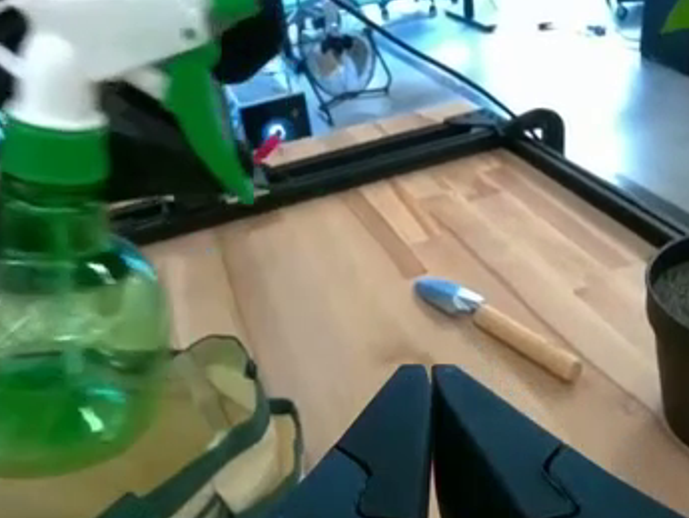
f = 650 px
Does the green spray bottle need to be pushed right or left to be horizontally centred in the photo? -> right
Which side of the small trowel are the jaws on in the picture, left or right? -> left
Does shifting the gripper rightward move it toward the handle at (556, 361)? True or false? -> true
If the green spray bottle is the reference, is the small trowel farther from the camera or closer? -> farther
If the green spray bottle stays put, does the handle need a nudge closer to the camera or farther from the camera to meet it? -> closer
